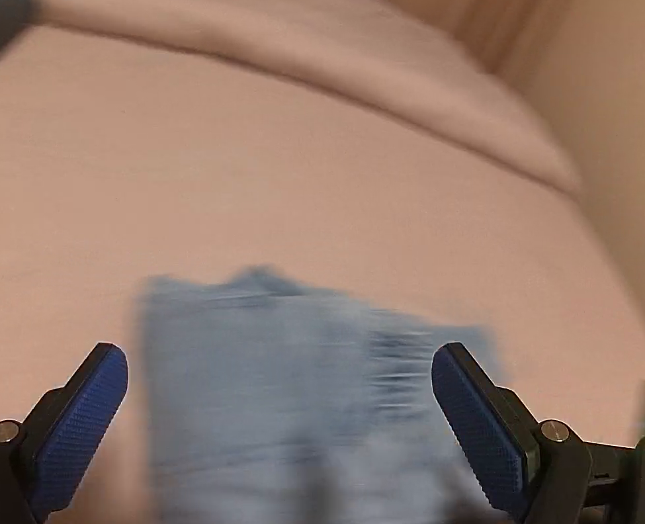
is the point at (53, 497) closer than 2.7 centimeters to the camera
No

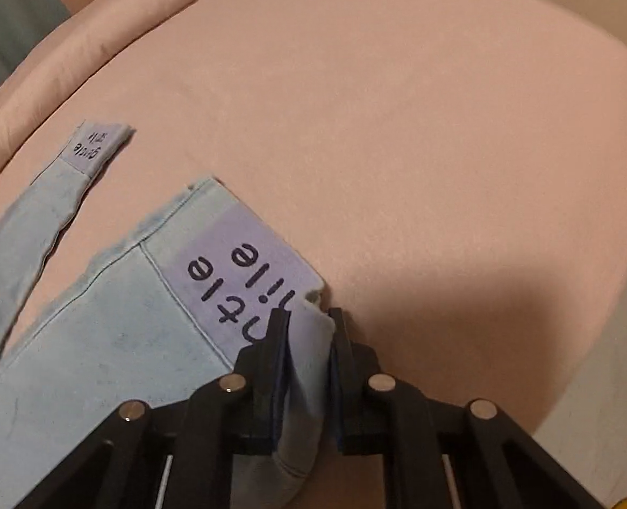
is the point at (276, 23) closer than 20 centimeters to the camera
No

